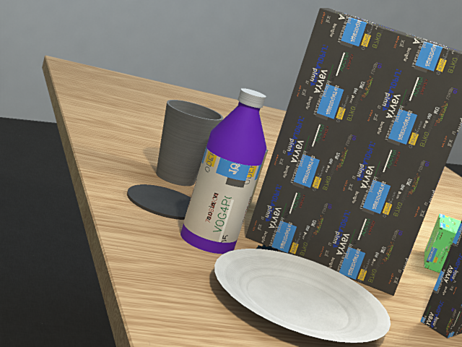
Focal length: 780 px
> Is the spot at pixel 156,136 more than 60 cm from where the picture was taken? Answer in JSON.
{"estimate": true}
> Which has more distance from the camera: the coaster @ 159,200 or the plate @ 302,295? Answer in JSON.
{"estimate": "coaster"}
> How far away does the box @ 360,149 sit from the point where this was shot in centimetres? Answer in JSON.
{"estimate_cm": 93.0}
> what's the real distance the spot at pixel 245,204 to the cup @ 184,141
Answer in centimetres. Answer in JSON.
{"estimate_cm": 20.8}
> In three-dimensional space, how far apart are the box @ 360,149 and the plate @ 302,295 in centimetres? Answer in JSON.
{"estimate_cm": 19.2}
> How far away does the spot at pixel 398,320 sit from the point where this was shot in centimetres? Answer in JSON.
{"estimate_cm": 88.8}
